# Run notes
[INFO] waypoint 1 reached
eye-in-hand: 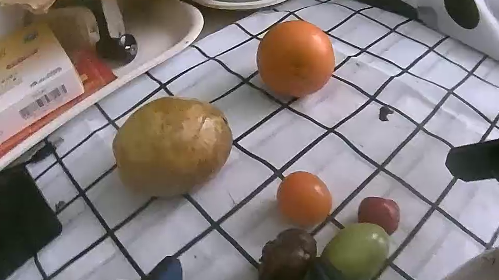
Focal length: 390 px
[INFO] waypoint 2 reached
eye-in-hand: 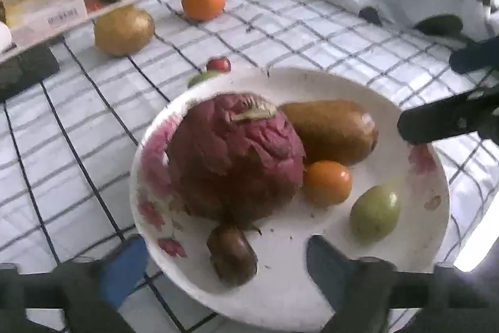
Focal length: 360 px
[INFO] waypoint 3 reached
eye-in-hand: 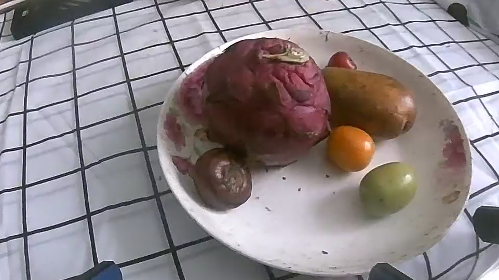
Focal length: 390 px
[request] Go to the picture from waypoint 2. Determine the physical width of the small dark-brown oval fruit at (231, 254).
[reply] I'd say 22mm.
